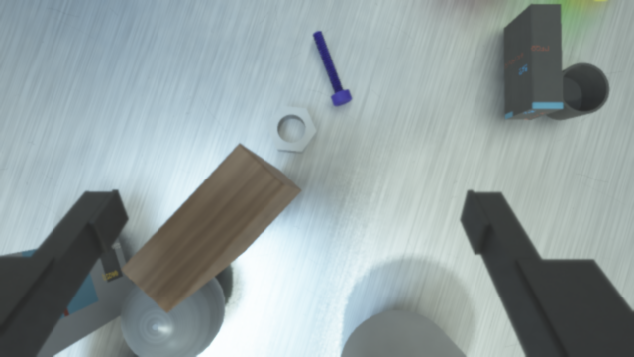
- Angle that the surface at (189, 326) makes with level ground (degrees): 36
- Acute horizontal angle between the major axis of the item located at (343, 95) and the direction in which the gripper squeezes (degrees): 70
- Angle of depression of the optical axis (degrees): 88
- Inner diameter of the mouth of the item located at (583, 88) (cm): 3.3
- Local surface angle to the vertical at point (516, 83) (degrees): 0
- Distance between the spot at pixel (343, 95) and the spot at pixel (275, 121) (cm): 5.3
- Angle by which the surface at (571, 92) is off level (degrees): 0
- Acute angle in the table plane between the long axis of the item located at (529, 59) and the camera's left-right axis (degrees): 90
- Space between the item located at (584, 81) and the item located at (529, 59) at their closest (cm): 0.4
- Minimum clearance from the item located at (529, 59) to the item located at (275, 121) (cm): 14.6
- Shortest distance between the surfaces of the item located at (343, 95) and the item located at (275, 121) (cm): 2.0
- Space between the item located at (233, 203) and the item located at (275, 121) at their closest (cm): 1.4
